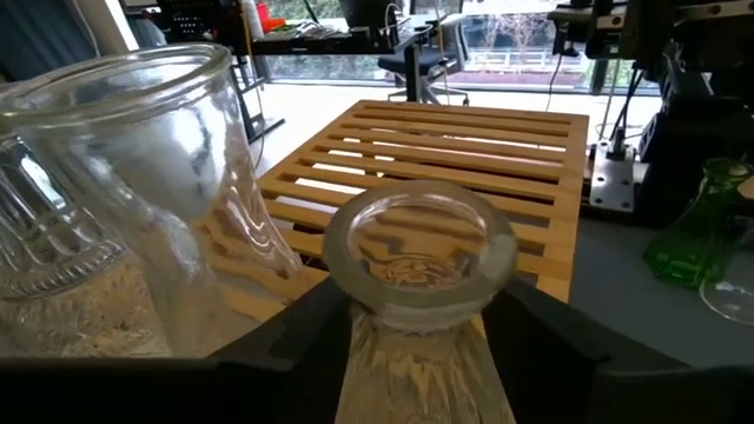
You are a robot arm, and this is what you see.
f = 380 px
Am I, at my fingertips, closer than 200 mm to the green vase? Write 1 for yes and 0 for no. 0
